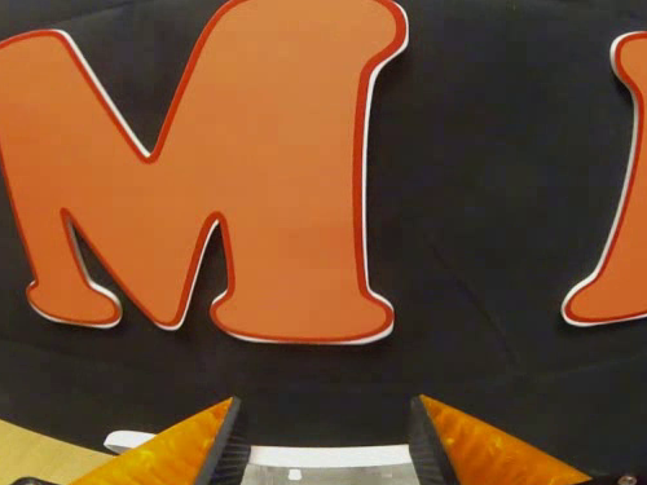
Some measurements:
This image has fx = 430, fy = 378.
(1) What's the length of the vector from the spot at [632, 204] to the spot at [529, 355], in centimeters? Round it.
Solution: 18
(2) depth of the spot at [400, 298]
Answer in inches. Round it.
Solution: 12
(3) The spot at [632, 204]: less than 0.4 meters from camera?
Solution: Yep
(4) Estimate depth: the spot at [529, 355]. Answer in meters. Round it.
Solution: 0.33
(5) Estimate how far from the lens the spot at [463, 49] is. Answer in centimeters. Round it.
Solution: 23
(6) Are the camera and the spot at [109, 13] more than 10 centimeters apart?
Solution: Yep
